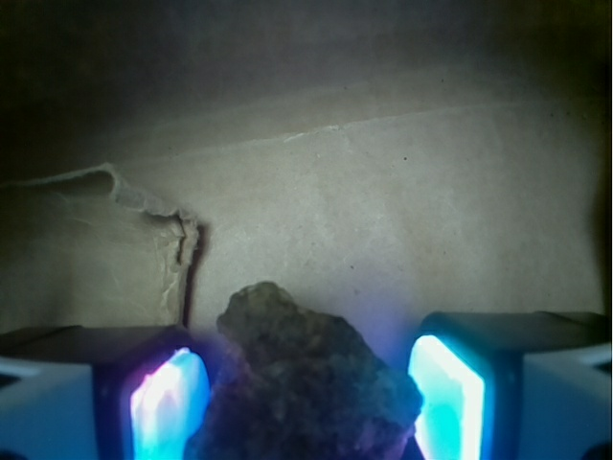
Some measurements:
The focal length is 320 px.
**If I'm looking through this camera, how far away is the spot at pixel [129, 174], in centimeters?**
around 7.6 centimeters

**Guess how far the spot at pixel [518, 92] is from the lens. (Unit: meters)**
around 0.080 meters

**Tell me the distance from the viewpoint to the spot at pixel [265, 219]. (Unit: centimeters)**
around 7.5 centimeters

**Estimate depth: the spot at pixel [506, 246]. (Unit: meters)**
around 0.074 meters

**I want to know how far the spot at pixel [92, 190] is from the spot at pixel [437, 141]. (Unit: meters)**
around 0.085 meters

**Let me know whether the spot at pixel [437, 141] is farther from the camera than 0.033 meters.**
yes

